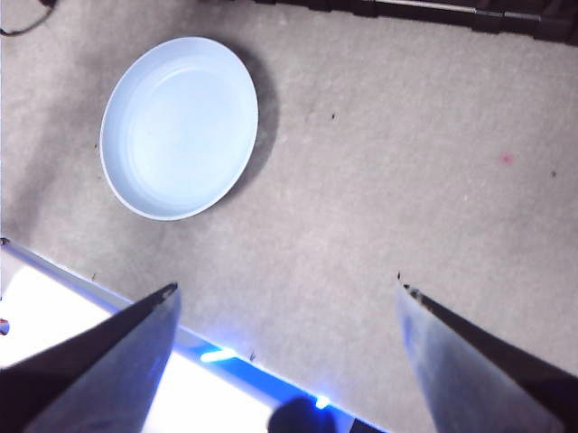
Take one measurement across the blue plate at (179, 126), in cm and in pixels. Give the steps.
Physical size ≈ 20.0 cm
Edge pixels: (149, 217), (209, 38)
Size in the image = √((209 - 149)² + (217 - 38)²) = 189 px
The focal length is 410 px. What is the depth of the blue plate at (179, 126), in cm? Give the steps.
Distance from the camera = focal length × physical size / size in the image = 410 × 20.0 / 189 = 43.4 cm
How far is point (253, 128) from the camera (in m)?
0.413
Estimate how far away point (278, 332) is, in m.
0.394
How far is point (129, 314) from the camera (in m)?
0.103
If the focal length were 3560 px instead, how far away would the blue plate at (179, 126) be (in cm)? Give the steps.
Distance from the camera = focal length × physical size / size in the image = 3560 × 20.0 / 189 = 376.7 cm
